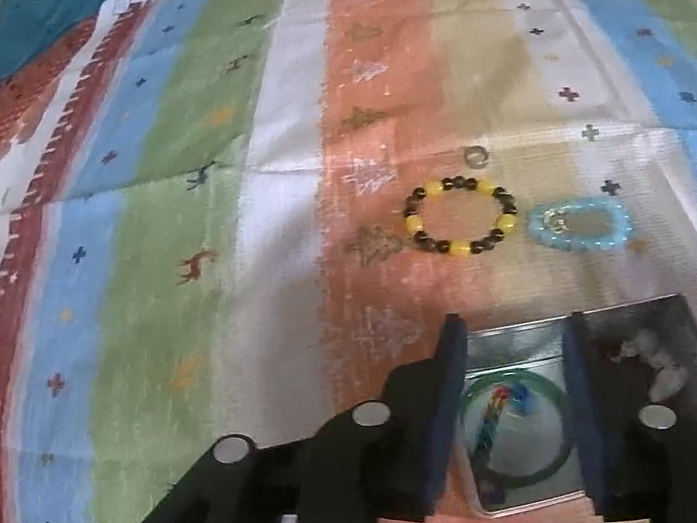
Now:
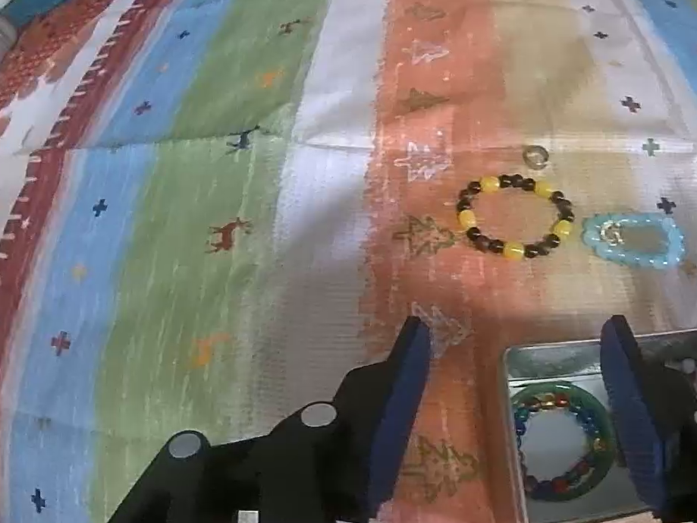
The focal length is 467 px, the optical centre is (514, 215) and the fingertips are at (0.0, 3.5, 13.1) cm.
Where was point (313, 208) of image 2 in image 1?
[270, 231]
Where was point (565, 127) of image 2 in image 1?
[503, 125]
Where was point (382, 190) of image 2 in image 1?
[333, 206]
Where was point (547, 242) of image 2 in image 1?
[491, 237]
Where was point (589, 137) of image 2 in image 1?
[528, 131]
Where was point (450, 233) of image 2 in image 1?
[398, 239]
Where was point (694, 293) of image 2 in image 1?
[644, 269]
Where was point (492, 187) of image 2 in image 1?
[436, 191]
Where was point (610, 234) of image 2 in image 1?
[554, 222]
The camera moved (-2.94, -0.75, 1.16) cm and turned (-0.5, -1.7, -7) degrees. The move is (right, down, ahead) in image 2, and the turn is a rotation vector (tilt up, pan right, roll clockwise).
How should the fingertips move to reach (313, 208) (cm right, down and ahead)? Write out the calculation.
In image 1: (270, 231)
Lens distortion: too large to triangulate
Depth by eye ~ 29.0 cm
Right of the camera ~ -13.3 cm
Down from the camera ~ -0.5 cm
From the fingertips = (right, down, depth) - fingertips = (-13.3, -0.5, 29.0) - (0.0, 3.5, 13.1) = (-13.3, -4.0, 15.9) cm
Would closing now pinch that exact spot? no
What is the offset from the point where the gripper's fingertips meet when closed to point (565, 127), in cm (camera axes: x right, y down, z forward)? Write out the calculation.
In image 1: (503, 125)
Lens distortion: small
Without the rotation = (503, 125) rotated by (0.5, 1.7, 7) degrees = (528, 121)
Disparity in x = 528 - 565 = -37 px
Pixels from centre = 528 - 514 = 14 px
Depth = (focal length * move right - pixels from centre * move ahead) / disparity = (467 * (-2.94) - 14 * 1.16) / (-37) = (-1372.98 - 16.24) / (-37) = -1389.22 / (-37) = 37.5 cm
Right of the camera = (x - centre x) * depth / focal length = (565 - 514) * 37.5 / 467 = 4.1 cm
Down from the camera = (y - centre y) * depth / focal length = (127 - 215) * 37.5 / 467 = -7.1 cm
From the fingertips = (right, down, depth) - fingertips = (4.1, -7.1, 37.5) - (0.0, 3.5, 13.1) = (4.1, -10.6, 24.4) cm
Would closing now pinch that exact spot? no
